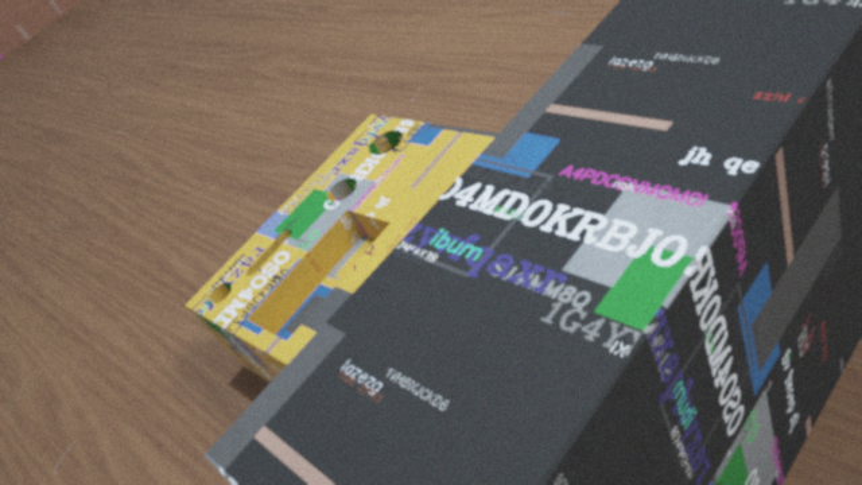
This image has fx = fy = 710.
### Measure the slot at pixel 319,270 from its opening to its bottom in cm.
1.8

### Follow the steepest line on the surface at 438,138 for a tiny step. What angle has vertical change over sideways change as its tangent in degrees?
0

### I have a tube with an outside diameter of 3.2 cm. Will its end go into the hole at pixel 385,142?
No.

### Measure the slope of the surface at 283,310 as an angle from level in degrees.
89

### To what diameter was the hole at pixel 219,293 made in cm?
1.3

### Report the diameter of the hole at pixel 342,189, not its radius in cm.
1.8

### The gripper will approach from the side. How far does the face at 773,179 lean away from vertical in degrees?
0

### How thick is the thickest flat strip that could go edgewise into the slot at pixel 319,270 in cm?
3.2

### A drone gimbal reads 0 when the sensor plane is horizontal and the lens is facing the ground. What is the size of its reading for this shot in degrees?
51

